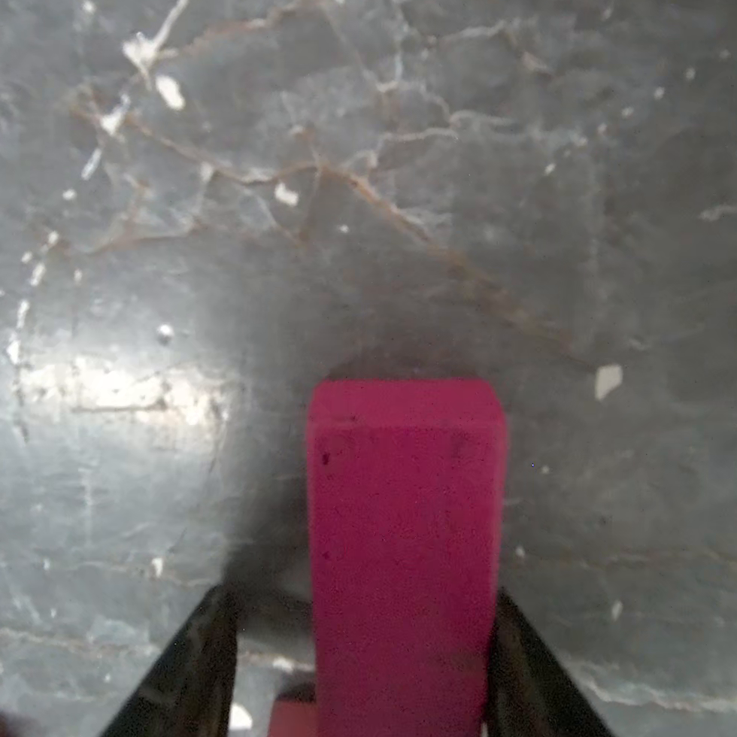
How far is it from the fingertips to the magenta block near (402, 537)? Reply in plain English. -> Measured from the fingertips, the magenta block near (402, 537) is 2.9 centimeters away.
